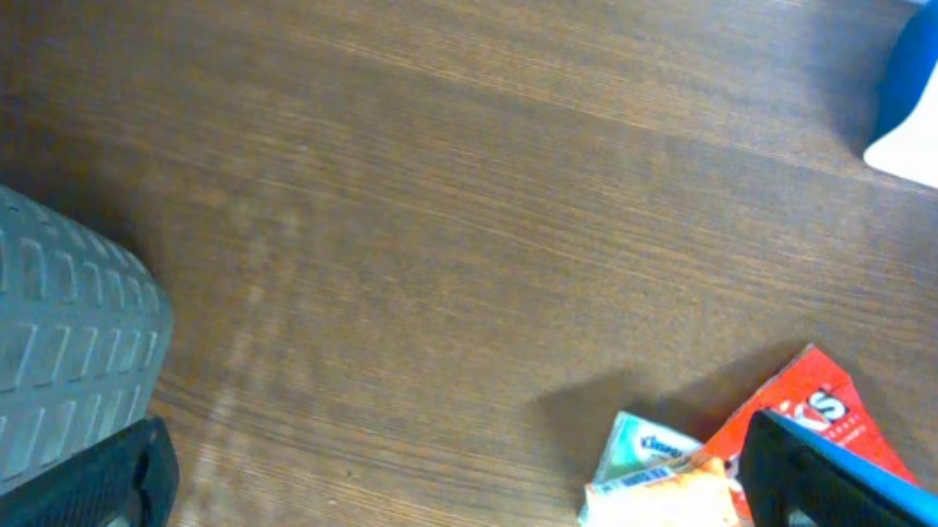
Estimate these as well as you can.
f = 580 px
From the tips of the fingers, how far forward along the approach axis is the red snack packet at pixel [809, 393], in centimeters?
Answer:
21.4 cm
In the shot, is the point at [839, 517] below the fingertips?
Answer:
yes
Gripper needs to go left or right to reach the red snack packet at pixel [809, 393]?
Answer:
right
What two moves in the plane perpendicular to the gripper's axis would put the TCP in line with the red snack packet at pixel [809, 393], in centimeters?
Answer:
22.0 cm to the right and 17.3 cm down
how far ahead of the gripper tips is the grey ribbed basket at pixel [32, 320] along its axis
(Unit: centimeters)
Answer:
11.6 cm
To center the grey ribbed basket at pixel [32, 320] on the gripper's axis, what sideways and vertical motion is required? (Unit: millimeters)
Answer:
168 mm to the left and 53 mm down
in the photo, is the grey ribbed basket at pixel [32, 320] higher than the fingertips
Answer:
yes
